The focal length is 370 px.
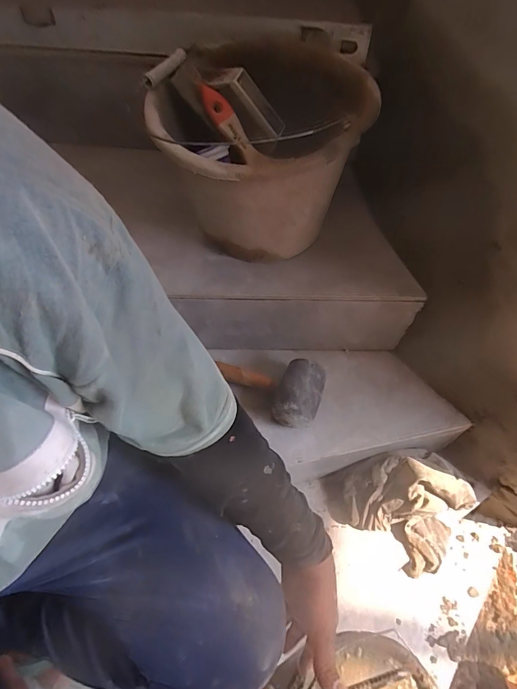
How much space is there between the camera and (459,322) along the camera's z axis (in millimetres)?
544

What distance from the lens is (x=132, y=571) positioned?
0.363 metres

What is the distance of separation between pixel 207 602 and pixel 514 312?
0.484 m

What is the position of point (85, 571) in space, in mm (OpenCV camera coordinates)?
(-166, 218, 355)

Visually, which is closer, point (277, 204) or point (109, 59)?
point (277, 204)

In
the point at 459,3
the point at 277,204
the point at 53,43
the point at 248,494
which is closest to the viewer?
the point at 248,494

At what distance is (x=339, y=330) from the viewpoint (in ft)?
2.028

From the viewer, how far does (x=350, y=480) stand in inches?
26.03

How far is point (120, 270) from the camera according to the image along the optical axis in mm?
230

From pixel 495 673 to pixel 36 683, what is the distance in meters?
0.987

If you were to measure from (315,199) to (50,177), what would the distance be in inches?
13.20

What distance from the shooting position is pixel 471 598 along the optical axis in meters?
0.745

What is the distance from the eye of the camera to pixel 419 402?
2.042ft

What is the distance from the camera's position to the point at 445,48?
599mm

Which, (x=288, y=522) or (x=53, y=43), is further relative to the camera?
(x=53, y=43)

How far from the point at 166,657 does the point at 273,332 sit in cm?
43.1

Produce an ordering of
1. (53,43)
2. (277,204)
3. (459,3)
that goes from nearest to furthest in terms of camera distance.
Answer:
1. (277,204)
2. (459,3)
3. (53,43)

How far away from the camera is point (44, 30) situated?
589 mm

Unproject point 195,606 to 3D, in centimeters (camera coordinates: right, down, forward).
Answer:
(-6.1, 25.3, 35.7)

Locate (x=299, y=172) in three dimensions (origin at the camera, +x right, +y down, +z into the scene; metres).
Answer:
(0.044, -0.184, 0.395)

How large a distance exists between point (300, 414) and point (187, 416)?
0.241m

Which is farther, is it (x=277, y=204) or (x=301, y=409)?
(x=301, y=409)

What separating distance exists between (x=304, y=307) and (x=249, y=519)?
1.007 feet
